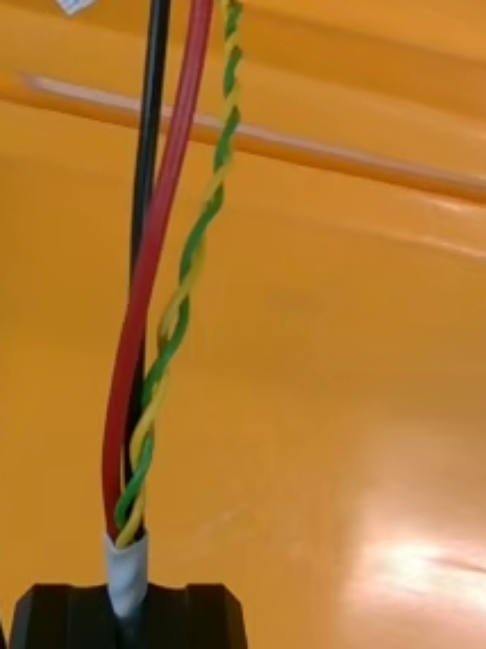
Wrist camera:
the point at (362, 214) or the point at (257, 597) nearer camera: The point at (362, 214)
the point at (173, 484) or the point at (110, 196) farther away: The point at (173, 484)
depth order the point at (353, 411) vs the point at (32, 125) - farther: The point at (353, 411)
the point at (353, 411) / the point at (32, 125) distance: 0.166 meters
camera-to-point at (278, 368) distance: 0.319 meters
